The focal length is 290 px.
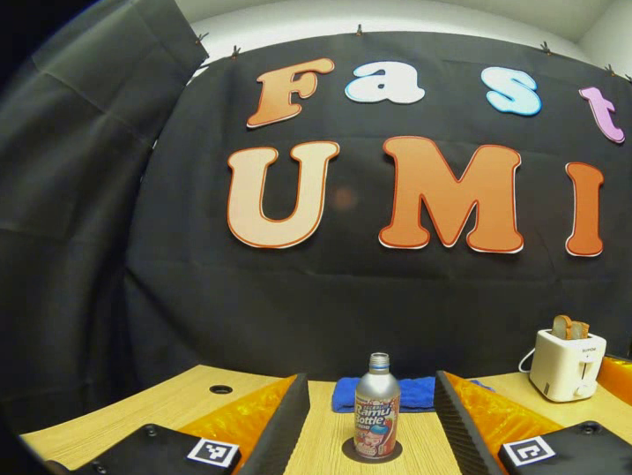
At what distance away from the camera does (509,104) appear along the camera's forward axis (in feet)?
2.08

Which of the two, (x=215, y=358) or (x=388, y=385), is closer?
(x=388, y=385)

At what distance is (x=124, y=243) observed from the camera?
78.2cm

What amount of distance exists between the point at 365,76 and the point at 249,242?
659 mm

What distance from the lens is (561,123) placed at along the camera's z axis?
59.6 centimetres

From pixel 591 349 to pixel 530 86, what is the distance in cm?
94.6

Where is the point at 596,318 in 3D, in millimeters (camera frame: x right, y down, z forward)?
(759, 238, 451)

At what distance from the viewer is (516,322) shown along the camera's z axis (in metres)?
0.58

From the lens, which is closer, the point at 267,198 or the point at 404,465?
the point at 404,465

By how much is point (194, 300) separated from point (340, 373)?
18.47 inches

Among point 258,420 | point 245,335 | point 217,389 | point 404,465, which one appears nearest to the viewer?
point 258,420

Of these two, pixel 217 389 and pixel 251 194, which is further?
pixel 251 194

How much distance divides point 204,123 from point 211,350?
0.81m

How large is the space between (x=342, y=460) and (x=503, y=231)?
2.218 ft

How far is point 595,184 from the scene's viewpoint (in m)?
0.53

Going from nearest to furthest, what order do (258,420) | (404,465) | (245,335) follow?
(258,420) < (404,465) < (245,335)

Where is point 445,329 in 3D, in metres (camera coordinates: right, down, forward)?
(0.319, 0.261, 0.613)

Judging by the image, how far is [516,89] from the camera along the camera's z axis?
2.086 ft

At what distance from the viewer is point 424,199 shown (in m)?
0.64

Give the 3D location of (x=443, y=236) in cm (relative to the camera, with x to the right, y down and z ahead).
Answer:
(30.3, -0.7, 62.2)

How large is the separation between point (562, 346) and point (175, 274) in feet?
3.32

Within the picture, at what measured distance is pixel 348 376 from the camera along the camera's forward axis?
640mm

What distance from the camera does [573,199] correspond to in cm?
56.8
